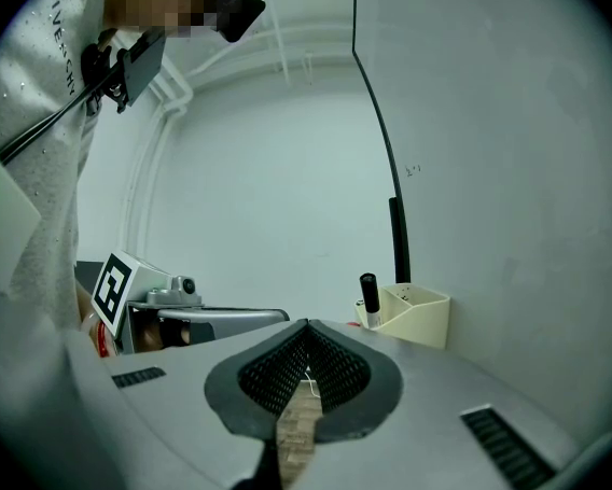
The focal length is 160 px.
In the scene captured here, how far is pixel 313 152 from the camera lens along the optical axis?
1355 mm

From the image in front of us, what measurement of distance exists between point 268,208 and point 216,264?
0.720 meters

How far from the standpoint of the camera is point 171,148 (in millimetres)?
1561

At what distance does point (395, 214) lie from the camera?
0.303m

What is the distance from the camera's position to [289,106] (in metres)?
1.411

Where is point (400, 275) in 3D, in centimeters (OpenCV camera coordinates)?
(18.7, 6.2, 29.6)

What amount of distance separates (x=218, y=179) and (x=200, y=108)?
4.319 feet

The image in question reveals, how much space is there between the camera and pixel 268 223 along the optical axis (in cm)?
136.4

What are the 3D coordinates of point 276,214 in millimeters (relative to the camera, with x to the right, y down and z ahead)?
(-254, -257, 1360)

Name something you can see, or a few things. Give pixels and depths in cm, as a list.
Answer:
- box (418, 313): 15.3 cm

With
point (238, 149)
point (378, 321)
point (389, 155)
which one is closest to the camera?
point (378, 321)

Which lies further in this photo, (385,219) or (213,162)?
(213,162)

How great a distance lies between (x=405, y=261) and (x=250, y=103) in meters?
2.218

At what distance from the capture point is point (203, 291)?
1.404m

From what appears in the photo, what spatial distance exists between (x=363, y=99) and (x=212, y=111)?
183.6 centimetres

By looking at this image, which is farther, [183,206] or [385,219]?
[183,206]

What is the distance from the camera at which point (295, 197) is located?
1.350 metres

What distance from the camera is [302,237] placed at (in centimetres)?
133.1
